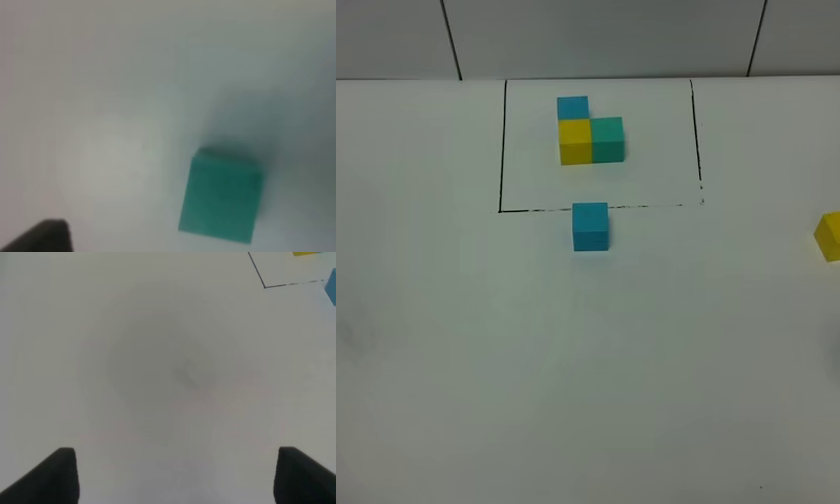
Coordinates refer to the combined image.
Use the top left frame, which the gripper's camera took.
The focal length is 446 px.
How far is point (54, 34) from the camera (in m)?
0.269
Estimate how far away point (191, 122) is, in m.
0.271
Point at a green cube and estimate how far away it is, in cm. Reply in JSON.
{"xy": [222, 196], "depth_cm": 23.7}
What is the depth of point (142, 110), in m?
0.271
